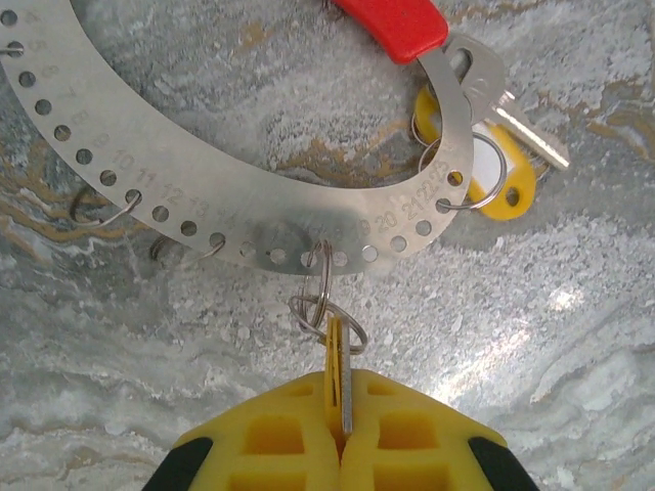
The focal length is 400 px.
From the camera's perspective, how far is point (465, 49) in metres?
0.118

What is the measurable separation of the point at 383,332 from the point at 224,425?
0.230ft

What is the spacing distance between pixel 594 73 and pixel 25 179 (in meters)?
0.173

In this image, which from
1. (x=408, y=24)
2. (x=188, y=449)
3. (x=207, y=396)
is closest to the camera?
(x=188, y=449)

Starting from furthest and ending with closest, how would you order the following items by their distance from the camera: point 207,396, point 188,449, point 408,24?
point 207,396
point 408,24
point 188,449

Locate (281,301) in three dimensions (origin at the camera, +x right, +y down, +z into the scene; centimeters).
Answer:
(-1.6, 1.7, 12.5)

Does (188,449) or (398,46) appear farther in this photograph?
(398,46)

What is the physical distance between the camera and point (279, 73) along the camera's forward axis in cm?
11.6

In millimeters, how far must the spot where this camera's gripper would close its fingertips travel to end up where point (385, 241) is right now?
44

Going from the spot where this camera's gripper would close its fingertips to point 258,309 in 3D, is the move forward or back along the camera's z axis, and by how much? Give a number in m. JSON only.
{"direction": "forward", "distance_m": 0.032}

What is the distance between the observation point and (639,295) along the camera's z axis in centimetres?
13.4

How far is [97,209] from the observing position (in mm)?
117

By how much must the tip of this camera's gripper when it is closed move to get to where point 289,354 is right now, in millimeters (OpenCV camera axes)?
(-15, -1, 34)

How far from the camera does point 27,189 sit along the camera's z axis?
11.4cm

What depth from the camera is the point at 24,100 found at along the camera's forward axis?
0.111 meters

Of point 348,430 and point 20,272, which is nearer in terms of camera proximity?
point 348,430

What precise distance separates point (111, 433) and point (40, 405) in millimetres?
23

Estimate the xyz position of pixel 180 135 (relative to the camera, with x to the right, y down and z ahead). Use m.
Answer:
(-0.042, -0.031, 0.111)

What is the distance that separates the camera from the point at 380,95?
4.67 inches

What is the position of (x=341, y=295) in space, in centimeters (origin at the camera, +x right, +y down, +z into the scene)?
(0.3, 1.5, 12.6)

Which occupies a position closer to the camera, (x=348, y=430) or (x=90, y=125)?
(x=348, y=430)

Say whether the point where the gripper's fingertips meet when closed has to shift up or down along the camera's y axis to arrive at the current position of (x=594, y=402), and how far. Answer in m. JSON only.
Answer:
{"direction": "down", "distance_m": 0.019}

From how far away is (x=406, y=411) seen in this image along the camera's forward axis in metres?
0.071

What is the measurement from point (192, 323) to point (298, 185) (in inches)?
2.13

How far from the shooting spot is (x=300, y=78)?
116 millimetres

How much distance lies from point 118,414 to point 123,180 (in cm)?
7.3

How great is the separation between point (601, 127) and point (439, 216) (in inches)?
2.44
